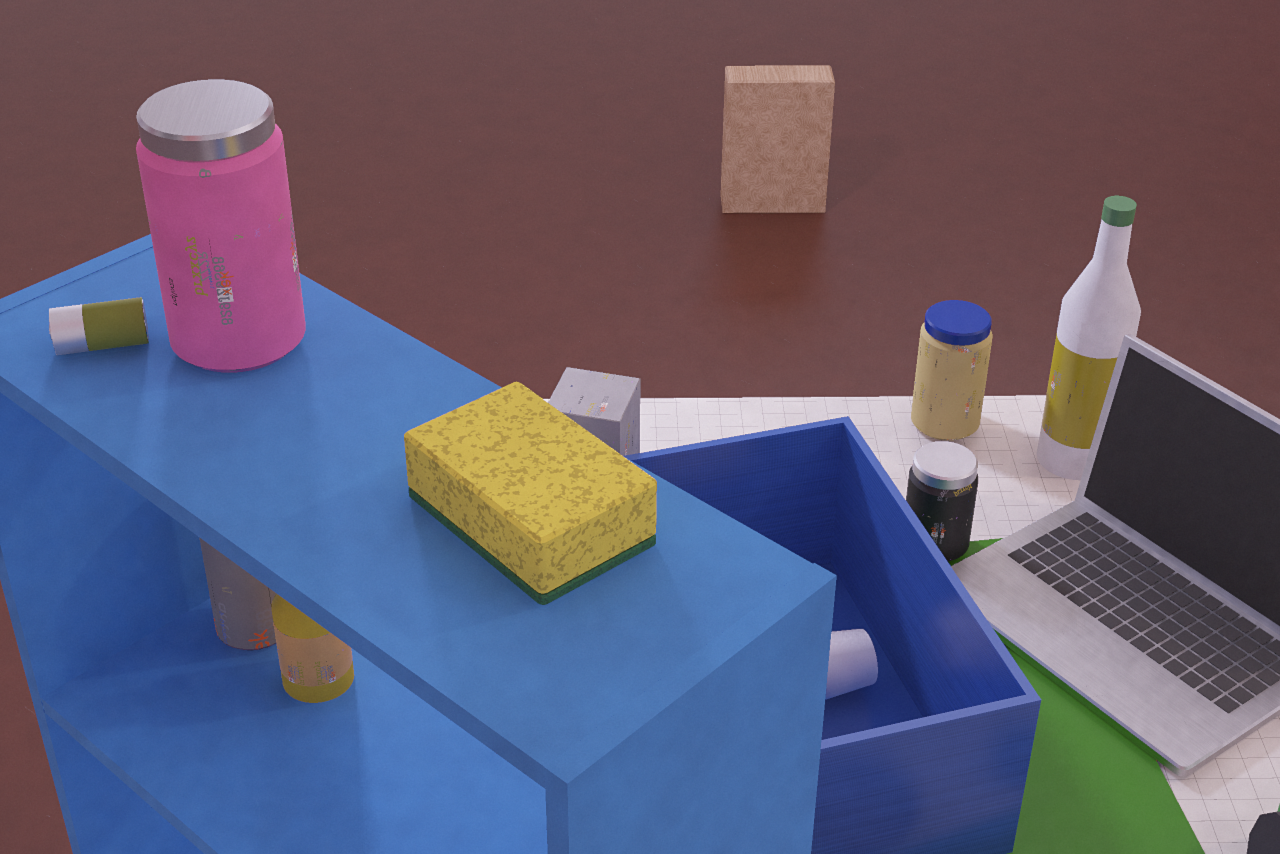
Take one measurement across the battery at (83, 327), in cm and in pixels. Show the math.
Physical span ≈ 5.2 cm
Endpoints: (49, 332), (146, 320)
Span in the image = √((146 - 49)² + (332 - 320)²) = 98 px
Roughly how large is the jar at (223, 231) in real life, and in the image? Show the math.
Physical span ≈ 15.5 cm
Endpoints: (199, 81), (247, 370)
Span in the image = √((247 - 199)² + (370 - 81)²) = 293 px
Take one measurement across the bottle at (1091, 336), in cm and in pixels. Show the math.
Physical span ≈ 6.2 cm
Endpoints: (1057, 330), (1121, 342)
Span in the image = √((1121 - 1057)² + (342 - 330)²) = 65 px
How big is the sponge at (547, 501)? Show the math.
Physical span ≈ 11.6 cm
Endpoints: (443, 415), (621, 562)
Span in the image = √((621 - 443)² + (562 - 415)²) = 231 px
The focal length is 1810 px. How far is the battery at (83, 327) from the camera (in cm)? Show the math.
Depth = focal length × physical span / span in the image = 1810 × 5.2 / 98 = 96.0 cm
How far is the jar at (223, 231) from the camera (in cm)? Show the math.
Depth = focal length × physical span / span in the image = 1810 × 15.5 / 293 = 95.8 cm
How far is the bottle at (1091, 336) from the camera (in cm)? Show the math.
Depth = focal length × physical span / span in the image = 1810 × 6.2 / 65 = 172.6 cm
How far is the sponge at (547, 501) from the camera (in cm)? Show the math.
Depth = focal length × physical span / span in the image = 1810 × 11.6 / 231 = 90.9 cm
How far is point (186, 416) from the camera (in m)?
0.955
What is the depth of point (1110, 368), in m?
1.776
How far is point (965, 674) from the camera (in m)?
1.466
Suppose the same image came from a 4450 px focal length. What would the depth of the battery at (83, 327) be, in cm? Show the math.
Depth = focal length × physical span / span in the image = 4450 × 5.2 / 98 = 236.1 cm
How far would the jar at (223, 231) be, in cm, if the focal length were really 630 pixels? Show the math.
Depth = focal length × physical span / span in the image = 630 × 15.5 / 293 = 33.3 cm
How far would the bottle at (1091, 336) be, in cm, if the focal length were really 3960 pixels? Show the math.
Depth = focal length × physical span / span in the image = 3960 × 6.2 / 65 = 377.7 cm
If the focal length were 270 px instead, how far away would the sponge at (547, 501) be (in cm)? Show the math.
Depth = focal length × physical span / span in the image = 270 × 11.6 / 231 = 13.6 cm
